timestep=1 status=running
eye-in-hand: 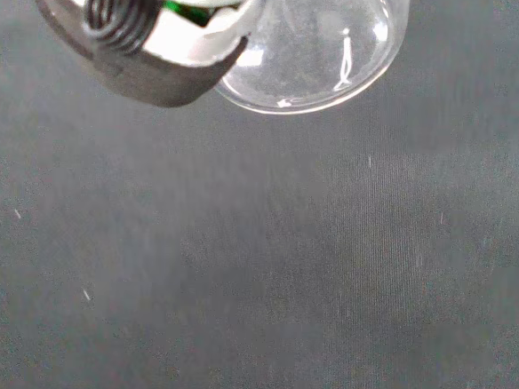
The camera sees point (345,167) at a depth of 204 mm.
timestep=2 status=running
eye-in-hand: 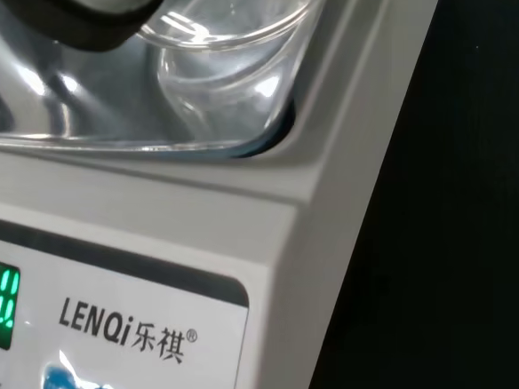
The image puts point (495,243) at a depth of 172 mm.
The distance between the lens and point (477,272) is 169 mm.
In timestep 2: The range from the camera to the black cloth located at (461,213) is 180 mm.
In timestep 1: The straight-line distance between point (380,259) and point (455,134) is 59 mm.
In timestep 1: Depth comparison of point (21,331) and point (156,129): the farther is point (156,129).
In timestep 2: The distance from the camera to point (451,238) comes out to 177 mm.
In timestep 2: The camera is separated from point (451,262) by 173 mm.
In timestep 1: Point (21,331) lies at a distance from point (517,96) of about 201 mm.
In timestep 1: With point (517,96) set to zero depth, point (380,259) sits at -27 mm.
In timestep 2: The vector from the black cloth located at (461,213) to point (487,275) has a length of 23 mm.
